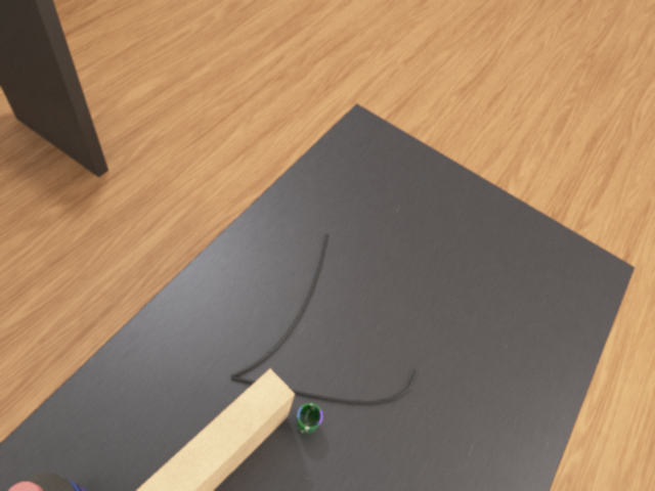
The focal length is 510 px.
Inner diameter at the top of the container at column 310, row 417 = 2.8 cm
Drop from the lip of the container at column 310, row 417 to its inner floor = 3.3 cm
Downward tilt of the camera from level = 57°
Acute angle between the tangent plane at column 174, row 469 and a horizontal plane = 0°
